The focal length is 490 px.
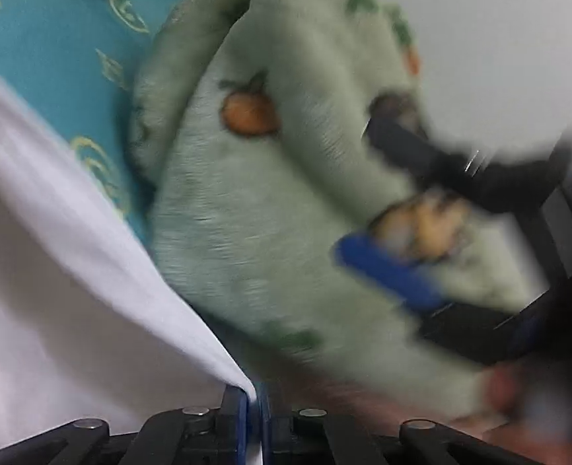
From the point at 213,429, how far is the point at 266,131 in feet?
0.909

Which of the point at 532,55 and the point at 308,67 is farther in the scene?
the point at 532,55

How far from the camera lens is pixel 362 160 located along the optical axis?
32.8 cm

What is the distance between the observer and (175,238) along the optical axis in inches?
13.98

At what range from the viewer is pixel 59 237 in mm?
167

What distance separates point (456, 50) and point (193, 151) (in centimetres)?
72.4

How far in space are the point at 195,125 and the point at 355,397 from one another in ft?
0.767

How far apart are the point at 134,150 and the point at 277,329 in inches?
8.28

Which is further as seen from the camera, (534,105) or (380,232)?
(534,105)

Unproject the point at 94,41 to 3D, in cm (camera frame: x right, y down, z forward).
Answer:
(-20.5, -21.3, 48.0)

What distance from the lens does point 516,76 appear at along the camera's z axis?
82.9 cm

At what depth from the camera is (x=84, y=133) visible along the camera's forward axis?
0.354 meters

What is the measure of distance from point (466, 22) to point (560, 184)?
895 millimetres

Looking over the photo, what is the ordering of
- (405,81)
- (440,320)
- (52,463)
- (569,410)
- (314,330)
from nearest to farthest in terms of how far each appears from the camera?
(52,463), (569,410), (440,320), (314,330), (405,81)

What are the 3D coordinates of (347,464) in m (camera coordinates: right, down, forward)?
(0.011, 0.040, 0.079)

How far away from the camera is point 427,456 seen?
8.1 cm

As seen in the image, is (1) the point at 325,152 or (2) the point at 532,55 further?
(2) the point at 532,55

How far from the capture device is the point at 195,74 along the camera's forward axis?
0.406 metres

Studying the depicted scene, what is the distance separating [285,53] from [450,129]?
611mm

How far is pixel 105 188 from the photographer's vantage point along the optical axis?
1.118 ft

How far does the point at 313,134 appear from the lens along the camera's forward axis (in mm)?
344

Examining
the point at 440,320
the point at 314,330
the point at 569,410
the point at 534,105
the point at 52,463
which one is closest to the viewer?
the point at 52,463

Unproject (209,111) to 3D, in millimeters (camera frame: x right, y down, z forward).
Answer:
(-58, -93, 368)
